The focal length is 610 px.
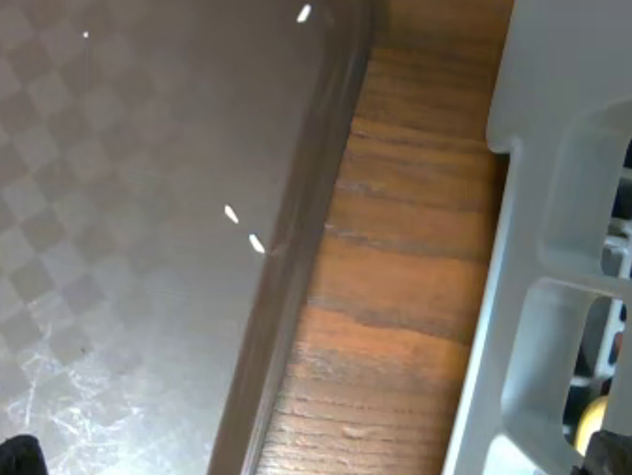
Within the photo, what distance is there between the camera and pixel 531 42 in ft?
0.599

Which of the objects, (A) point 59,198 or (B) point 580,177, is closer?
(B) point 580,177

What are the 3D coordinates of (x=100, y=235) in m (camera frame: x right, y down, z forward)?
(-0.072, -0.001, 0.203)

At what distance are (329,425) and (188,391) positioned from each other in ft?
0.163

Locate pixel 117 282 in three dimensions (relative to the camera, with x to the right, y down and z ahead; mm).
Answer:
(-67, 15, 203)

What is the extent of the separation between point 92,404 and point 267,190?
0.094 meters

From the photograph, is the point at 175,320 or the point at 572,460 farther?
the point at 175,320

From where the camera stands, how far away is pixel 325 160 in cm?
20.4

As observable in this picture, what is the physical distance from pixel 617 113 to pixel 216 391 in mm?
146

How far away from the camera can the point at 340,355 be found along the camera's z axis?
20.8 cm

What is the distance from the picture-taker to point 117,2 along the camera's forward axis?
0.660ft

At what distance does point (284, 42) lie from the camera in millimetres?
202

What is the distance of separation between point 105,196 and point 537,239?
0.136 meters

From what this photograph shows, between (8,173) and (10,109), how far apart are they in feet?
0.069

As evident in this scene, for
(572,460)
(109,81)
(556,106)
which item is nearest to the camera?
(572,460)

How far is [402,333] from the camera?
0.209m

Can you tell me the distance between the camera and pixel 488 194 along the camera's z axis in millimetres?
209

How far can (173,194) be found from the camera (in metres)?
0.203

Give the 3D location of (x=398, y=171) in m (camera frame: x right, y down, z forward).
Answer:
(0.028, -0.022, 0.207)

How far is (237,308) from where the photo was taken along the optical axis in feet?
0.671

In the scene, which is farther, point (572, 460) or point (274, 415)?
point (274, 415)

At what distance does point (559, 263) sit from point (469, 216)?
0.065 m

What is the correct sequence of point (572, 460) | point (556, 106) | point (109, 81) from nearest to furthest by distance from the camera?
point (572, 460) < point (556, 106) < point (109, 81)
